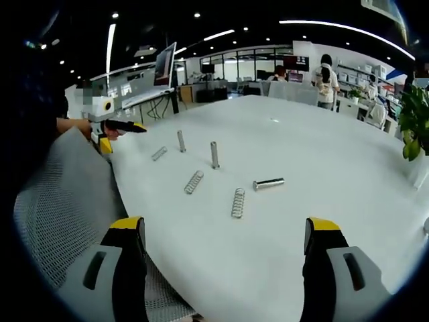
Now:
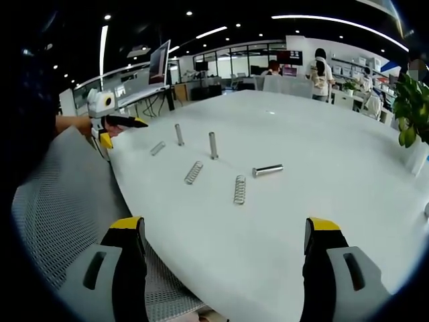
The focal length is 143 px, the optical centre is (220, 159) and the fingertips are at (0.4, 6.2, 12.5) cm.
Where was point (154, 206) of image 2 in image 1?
[153, 214]
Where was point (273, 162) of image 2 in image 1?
[275, 175]
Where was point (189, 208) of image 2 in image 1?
[187, 219]
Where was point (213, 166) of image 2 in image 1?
[214, 176]
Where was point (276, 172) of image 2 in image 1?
[277, 186]
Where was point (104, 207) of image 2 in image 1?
[104, 210]
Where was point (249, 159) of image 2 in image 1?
[251, 170]
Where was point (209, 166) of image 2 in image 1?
[210, 176]
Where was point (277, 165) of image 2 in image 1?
[279, 178]
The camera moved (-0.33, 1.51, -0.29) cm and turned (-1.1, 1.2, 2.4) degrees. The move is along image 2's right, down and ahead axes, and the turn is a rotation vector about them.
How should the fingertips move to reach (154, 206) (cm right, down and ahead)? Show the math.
In image 1: (153, 214)
Lens distortion: too large to triangulate
Estimated depth ≈ 21.0 cm
Right of the camera ≈ -11.0 cm
Down from the camera ≈ 7.8 cm
From the fingertips = (right, down, depth) - fingertips = (-11.0, 7.8, 21.0) - (0.4, 6.2, 12.5) = (-11.4, 1.6, 8.5) cm
Would the fingertips close on that exact spot? no
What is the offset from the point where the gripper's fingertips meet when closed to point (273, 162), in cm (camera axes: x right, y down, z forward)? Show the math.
In image 1: (275, 175)
Lens distortion: small
With the camera's turn undone = (275, 175) rotated by (1.1, -1.2, -2.4) degrees = (272, 170)
Shift in y = 170 - 162 = 8 px, too small to triangulate
Estimated depth ≈ 27.2 cm
Right of the camera ≈ 10.7 cm
Down from the camera ≈ 0.7 cm
From the fingertips = (right, down, depth) - fingertips = (10.7, 0.7, 27.2) - (0.4, 6.2, 12.5) = (10.3, -5.5, 14.7) cm
Would the fingertips close on that exact spot? no
